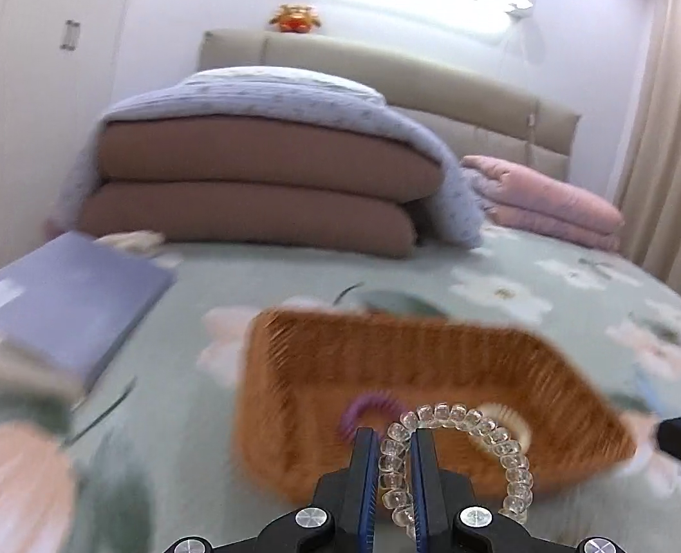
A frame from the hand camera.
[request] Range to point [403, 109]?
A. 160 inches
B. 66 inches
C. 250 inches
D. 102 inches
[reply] B
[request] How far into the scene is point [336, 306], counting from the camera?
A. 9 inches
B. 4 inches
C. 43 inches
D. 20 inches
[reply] D
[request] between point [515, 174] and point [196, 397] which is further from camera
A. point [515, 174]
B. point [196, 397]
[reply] A
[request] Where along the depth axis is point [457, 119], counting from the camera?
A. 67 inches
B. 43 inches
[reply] A
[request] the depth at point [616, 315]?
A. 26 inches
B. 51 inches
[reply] A
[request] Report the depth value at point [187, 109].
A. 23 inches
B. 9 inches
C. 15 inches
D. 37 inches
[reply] A
